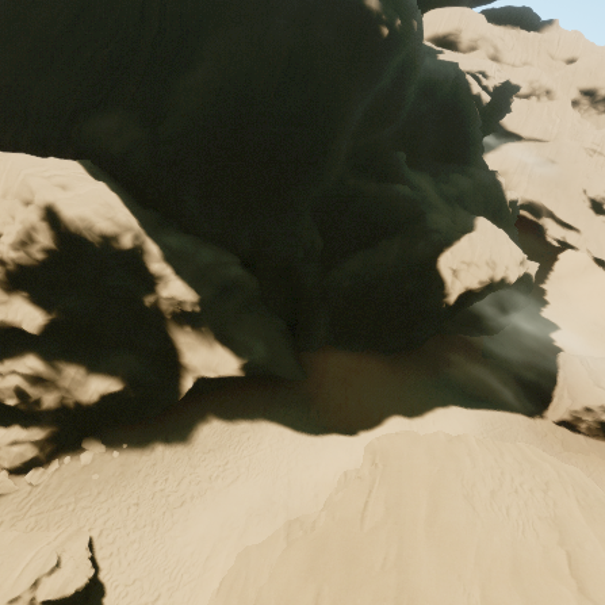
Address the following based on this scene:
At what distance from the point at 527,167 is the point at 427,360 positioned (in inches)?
1886

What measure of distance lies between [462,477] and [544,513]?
2643 mm

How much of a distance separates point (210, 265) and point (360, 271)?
37.7 ft

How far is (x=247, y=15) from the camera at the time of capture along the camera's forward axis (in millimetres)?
30077

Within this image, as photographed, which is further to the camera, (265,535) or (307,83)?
(307,83)

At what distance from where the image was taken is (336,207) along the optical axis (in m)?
38.2

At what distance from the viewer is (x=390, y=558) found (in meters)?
13.0

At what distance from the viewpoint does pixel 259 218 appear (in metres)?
33.8

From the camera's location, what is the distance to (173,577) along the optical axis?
20.0 metres

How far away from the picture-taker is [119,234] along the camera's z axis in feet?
81.8

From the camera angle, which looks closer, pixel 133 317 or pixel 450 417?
pixel 133 317

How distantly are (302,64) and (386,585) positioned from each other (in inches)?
1171

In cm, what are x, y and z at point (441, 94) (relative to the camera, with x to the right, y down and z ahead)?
(1464, -2188, 4374)

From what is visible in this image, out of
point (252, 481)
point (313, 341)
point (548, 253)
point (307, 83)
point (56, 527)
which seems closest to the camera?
point (56, 527)

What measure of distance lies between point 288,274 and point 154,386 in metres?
14.6

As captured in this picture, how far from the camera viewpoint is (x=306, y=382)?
32111 millimetres

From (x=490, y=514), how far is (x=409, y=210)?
27066 mm

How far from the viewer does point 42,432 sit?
21.9m

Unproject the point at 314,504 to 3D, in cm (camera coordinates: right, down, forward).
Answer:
(71, 1082, 2394)

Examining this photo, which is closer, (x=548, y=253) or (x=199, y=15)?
(x=199, y=15)

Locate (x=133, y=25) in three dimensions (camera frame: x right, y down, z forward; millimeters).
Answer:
(-12202, -20135, 30887)

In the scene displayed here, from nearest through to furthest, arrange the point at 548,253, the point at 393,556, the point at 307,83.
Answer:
the point at 393,556
the point at 307,83
the point at 548,253

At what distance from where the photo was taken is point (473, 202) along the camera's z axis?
43.0 m
